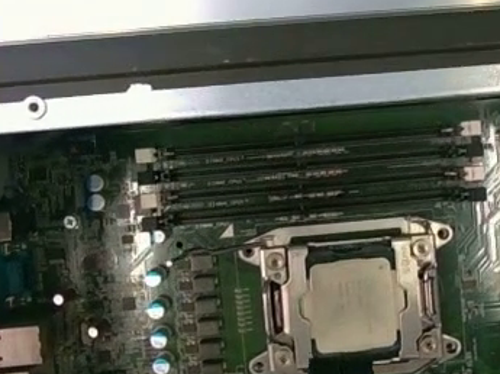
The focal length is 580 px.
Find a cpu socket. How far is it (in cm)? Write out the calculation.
Location: (348, 286)
Edges: (264, 306), (436, 292)
Span in the image = sqrt((436 - 264)^2 + (306 - 292)^2) = 173 px
Actual span: about 8.2 cm
Distance = focal length * actual span / span in the image = 580 * 8.2 / 173 = 27.5 cm
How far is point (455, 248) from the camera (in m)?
0.279
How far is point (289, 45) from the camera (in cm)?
12.4
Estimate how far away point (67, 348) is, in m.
0.271
